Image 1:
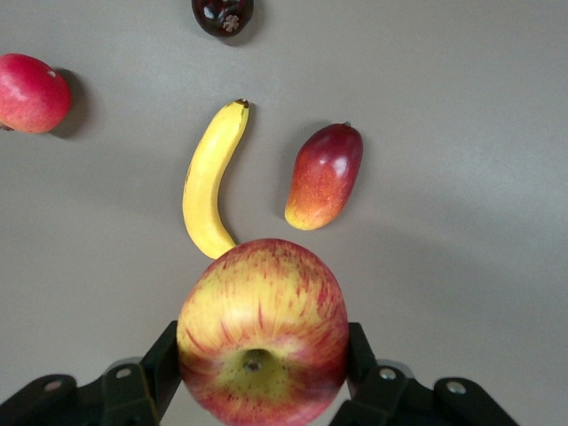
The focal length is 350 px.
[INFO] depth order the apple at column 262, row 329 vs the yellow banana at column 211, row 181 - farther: the yellow banana
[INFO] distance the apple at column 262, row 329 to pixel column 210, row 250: 12in
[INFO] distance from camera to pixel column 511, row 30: 14in
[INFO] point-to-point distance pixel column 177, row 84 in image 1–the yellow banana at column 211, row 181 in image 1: 5in
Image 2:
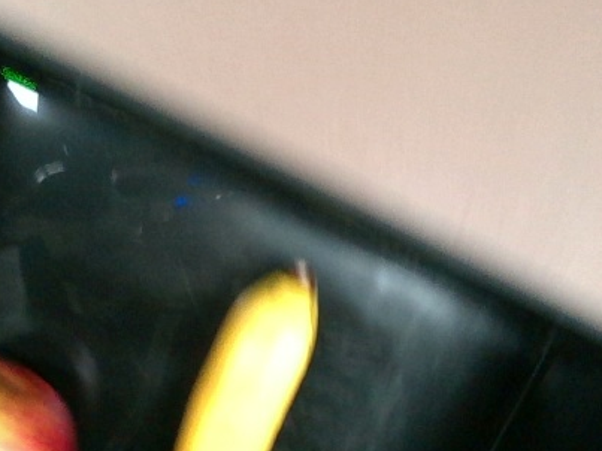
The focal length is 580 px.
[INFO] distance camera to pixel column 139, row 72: 10in
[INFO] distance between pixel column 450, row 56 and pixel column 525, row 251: 4in
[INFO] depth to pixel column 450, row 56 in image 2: 11in
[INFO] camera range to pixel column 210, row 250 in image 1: 16in
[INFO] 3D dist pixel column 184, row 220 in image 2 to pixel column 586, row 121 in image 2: 8in
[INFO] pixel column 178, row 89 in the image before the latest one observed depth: 16in
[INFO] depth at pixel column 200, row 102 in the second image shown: 10in
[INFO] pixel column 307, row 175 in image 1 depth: 14in
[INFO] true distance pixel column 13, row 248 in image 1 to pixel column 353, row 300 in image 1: 18in
